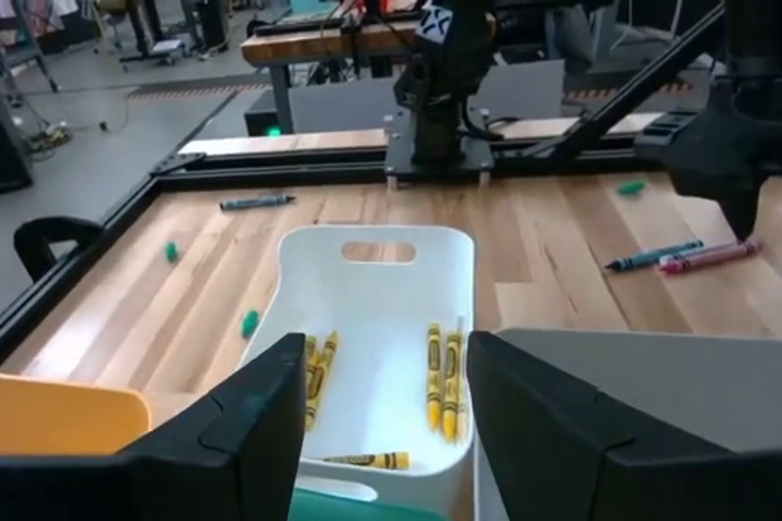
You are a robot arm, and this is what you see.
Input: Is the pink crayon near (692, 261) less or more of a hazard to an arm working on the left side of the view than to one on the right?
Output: less
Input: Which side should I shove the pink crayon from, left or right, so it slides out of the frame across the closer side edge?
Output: left
